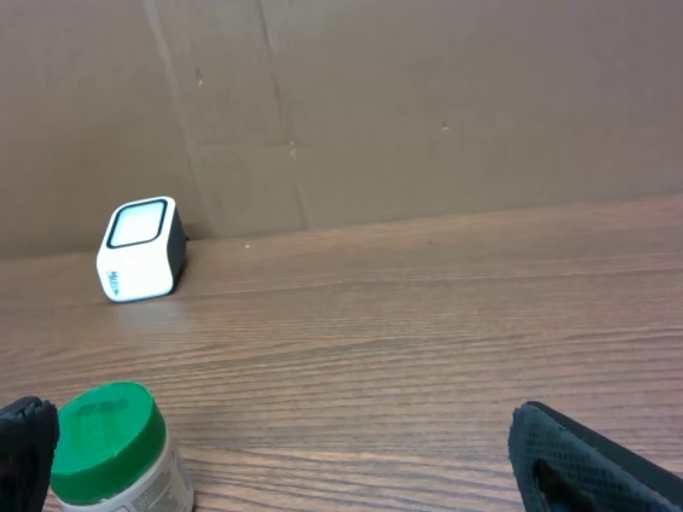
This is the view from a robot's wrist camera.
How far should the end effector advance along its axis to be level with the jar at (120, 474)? Approx. 9.5 cm.
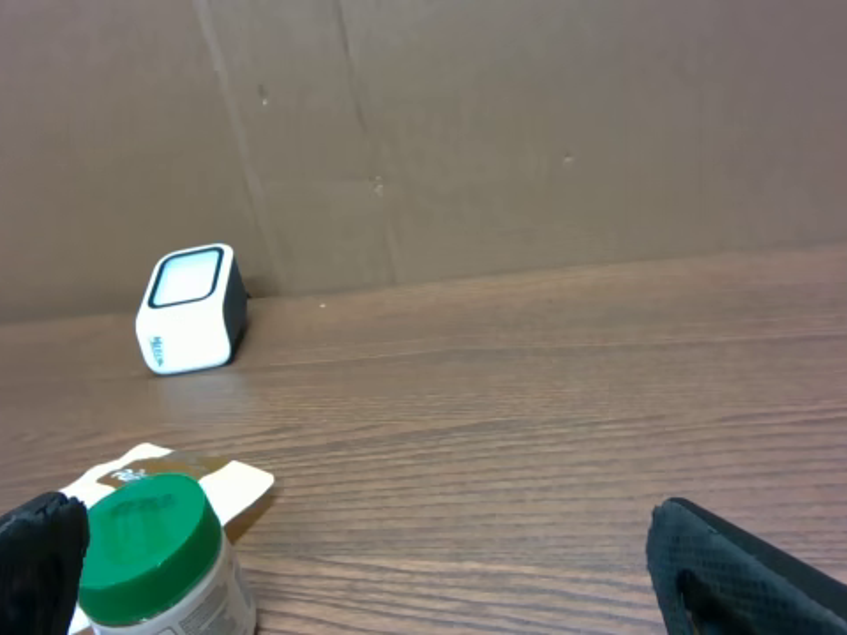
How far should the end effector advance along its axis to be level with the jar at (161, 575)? Approx. 9.6 cm.
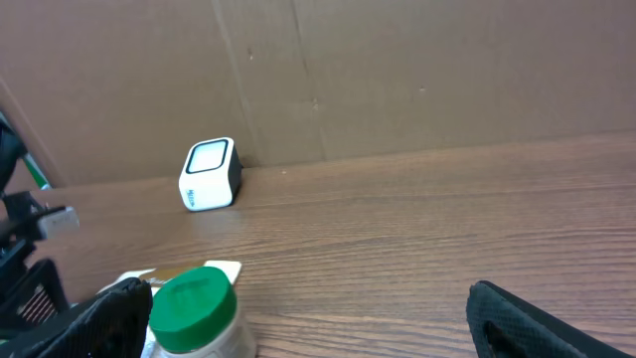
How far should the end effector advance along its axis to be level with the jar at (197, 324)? Approx. 9.7 cm.
